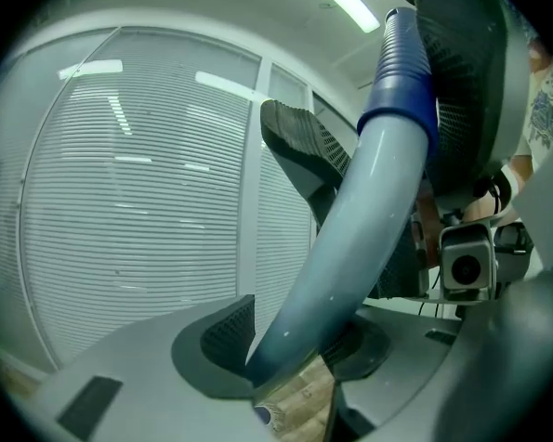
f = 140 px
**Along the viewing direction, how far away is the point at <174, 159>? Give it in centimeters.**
Close to 52.4 centimeters.

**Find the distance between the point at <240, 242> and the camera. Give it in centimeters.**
About 68.6 centimeters from the camera.

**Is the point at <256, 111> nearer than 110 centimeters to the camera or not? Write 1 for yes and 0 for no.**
1

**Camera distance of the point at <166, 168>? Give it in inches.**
That's 20.0 inches.

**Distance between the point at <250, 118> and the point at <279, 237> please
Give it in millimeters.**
roughly 736 millimeters

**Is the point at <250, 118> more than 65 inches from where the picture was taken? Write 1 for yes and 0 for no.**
0

